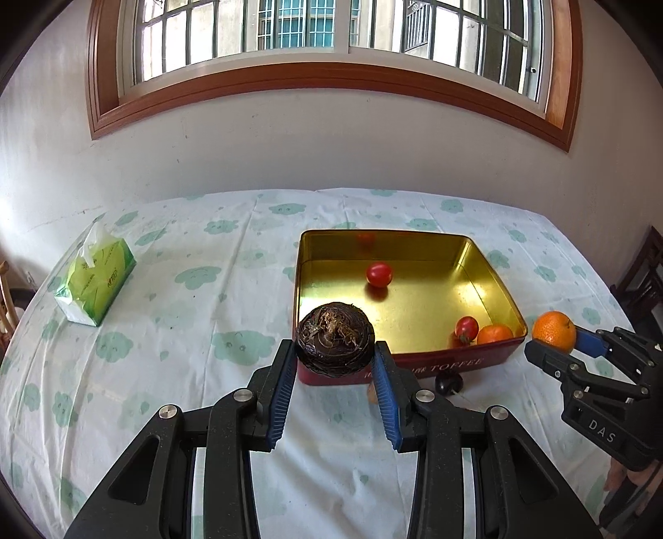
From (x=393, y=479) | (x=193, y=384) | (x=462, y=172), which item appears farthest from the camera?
(x=462, y=172)

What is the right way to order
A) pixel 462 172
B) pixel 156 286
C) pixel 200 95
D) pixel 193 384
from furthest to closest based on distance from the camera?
pixel 462 172 > pixel 200 95 > pixel 156 286 > pixel 193 384

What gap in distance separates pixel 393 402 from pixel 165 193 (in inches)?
31.47

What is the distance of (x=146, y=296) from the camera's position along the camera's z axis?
28.1cm

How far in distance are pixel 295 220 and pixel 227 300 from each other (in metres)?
0.198

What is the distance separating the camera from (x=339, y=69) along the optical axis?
427mm

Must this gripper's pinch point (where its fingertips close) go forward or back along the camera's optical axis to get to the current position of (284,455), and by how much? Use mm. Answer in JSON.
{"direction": "forward", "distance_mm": 38}

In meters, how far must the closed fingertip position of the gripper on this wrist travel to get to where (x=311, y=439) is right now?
0.110

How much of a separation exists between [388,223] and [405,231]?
0.115m

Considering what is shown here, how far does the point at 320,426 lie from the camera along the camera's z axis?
19.0 cm

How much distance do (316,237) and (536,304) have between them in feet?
1.134

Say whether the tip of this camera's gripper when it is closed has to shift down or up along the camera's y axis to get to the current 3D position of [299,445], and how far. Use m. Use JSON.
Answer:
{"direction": "down", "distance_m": 0.100}

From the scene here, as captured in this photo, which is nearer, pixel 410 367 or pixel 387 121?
pixel 410 367

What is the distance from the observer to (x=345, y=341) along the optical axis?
0.364 ft

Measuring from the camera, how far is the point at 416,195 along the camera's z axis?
51.0 centimetres

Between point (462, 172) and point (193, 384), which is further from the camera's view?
point (462, 172)

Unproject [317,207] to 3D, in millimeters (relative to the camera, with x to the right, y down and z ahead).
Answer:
(-30, -138, 461)

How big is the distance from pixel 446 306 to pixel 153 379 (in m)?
0.347

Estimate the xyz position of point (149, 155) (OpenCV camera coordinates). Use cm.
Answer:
(-52.4, -35.8, 52.0)

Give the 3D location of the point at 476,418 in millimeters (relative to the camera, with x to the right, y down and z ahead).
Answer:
(48, 46, 67)

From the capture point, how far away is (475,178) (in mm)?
617

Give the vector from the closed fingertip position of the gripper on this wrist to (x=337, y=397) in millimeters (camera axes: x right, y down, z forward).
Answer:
(3, 69, 81)

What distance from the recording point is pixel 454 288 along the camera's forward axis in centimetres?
31.7

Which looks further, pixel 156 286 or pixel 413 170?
pixel 413 170

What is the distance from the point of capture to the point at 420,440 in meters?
0.063

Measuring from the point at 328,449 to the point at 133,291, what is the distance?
32.9 centimetres

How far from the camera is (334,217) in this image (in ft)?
1.411
